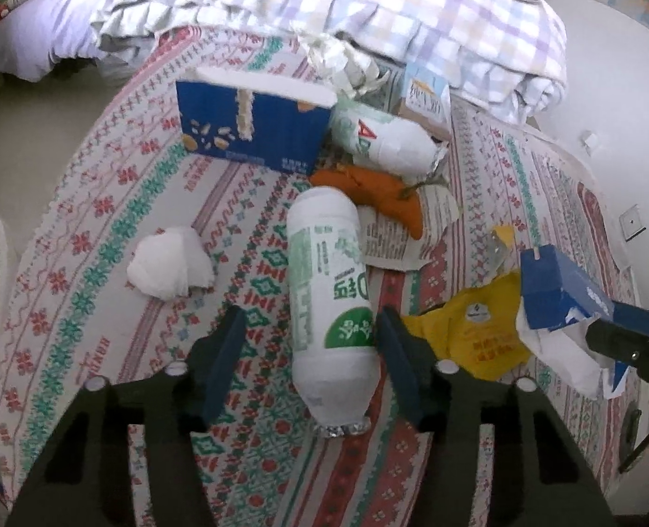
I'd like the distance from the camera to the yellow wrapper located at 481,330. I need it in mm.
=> 150
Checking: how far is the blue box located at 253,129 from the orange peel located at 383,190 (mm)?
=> 84
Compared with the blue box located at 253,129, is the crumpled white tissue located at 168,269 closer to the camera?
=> yes
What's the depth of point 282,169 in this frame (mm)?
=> 176
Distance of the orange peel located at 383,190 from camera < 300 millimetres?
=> yes
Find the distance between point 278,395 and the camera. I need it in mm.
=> 124
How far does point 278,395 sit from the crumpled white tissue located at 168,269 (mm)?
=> 78
